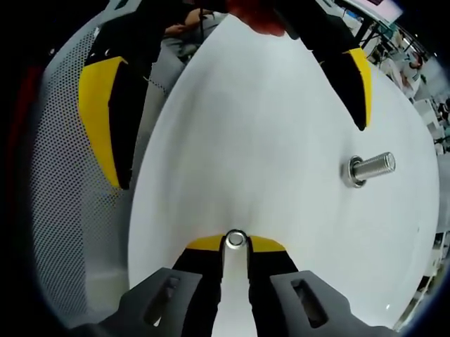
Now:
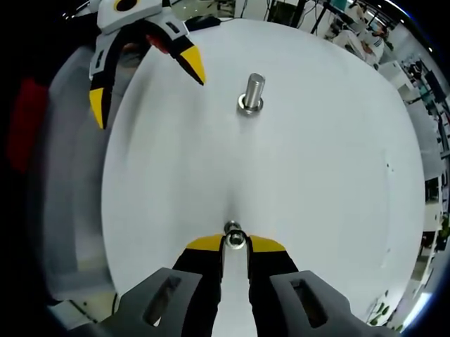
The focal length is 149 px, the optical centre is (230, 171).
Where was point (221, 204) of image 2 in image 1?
hidden
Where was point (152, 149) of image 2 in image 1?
[222, 214]
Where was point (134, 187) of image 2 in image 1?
hidden
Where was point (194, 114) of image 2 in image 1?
[291, 171]
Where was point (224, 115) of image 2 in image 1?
[326, 181]
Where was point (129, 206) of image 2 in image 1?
hidden
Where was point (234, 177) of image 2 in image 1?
[320, 261]
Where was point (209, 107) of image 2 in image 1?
[311, 164]
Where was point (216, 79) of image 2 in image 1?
[316, 117]
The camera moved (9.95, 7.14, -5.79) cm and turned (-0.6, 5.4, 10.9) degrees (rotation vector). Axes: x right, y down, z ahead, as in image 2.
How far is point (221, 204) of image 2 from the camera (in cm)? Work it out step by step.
Match in image 1: hidden, so can't triangulate
Depth by eye ≈ 18.2 cm
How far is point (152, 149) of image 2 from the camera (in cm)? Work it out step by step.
Match in image 1: (222, 214)
Lens distortion: too large to triangulate
Depth by eye ≈ 19.2 cm
